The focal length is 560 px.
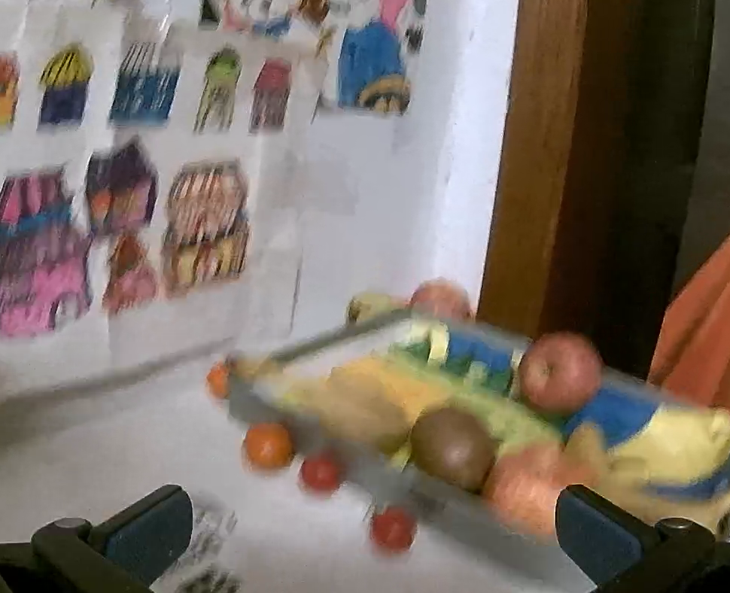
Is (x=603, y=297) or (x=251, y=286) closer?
(x=251, y=286)

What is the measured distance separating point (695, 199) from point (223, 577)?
27.68 inches

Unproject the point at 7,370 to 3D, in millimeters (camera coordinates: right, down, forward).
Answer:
(-246, 44, 328)

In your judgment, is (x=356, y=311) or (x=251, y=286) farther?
(x=356, y=311)

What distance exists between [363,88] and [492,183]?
0.192 m

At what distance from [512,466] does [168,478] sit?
0.216 metres

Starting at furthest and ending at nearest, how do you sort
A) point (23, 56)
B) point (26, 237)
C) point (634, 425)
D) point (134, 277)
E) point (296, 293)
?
point (296, 293) → point (634, 425) → point (134, 277) → point (26, 237) → point (23, 56)

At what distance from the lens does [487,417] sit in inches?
17.77

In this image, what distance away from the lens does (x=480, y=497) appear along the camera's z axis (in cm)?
32.8

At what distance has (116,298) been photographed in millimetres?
383

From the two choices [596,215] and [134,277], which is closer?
[134,277]

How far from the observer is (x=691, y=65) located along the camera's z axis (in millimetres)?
615

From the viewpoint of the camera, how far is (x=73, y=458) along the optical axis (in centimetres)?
33.9

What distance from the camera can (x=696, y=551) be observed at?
0.069 m

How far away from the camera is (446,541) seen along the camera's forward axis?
1.002ft

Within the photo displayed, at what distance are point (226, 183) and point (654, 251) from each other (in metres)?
0.573

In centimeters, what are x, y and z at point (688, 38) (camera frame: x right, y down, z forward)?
(42.6, -35.8, 60.8)

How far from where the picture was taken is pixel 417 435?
1.170 feet

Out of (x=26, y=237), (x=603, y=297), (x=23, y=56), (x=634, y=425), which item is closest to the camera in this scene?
(x=23, y=56)

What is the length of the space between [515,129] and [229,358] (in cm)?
38.3

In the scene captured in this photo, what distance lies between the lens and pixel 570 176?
570 millimetres

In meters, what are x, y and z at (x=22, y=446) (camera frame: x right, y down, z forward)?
(-0.247, 0.101, 0.340)

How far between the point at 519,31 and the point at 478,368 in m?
0.369
